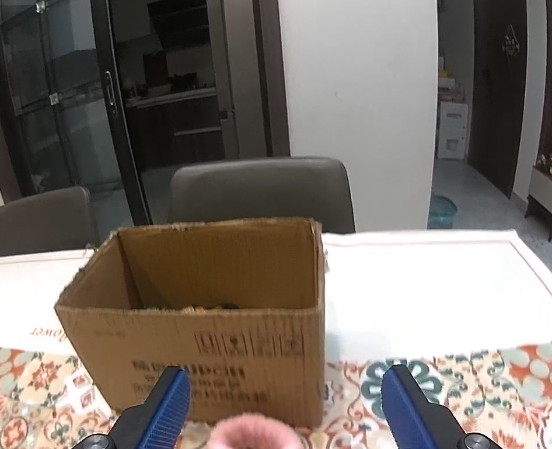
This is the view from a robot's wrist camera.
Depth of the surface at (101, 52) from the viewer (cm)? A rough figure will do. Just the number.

130

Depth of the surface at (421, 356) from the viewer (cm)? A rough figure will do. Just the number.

36

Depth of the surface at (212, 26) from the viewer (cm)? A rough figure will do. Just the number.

140

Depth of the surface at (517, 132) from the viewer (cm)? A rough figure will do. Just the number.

224

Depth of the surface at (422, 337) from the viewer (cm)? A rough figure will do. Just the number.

39

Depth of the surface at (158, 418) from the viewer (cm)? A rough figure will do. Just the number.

8

